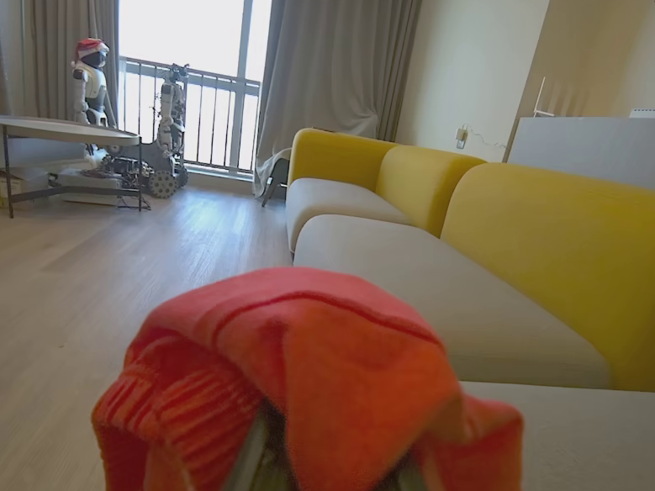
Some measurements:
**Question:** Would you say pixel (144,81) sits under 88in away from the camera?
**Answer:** No

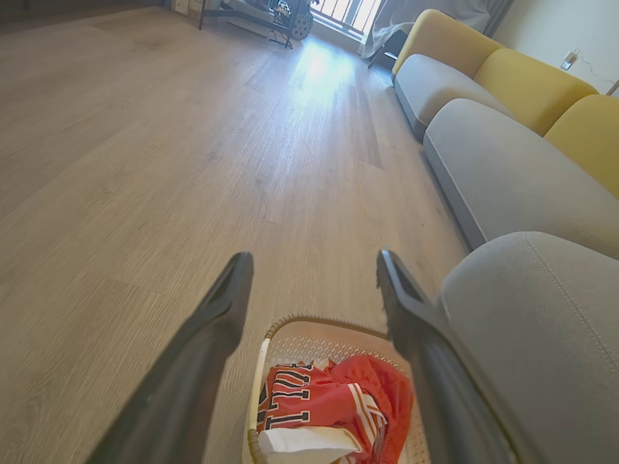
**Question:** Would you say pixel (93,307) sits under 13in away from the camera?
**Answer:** No

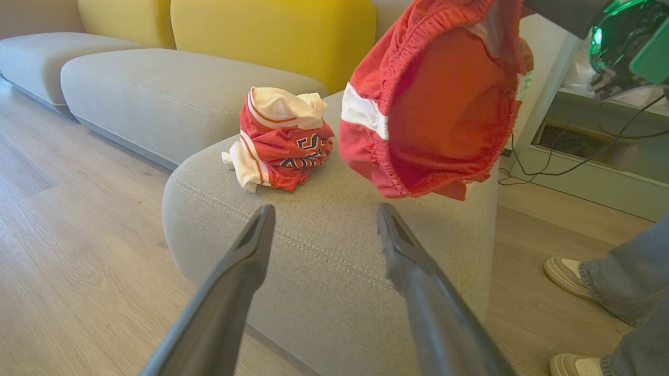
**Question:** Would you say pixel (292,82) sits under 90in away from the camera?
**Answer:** Yes

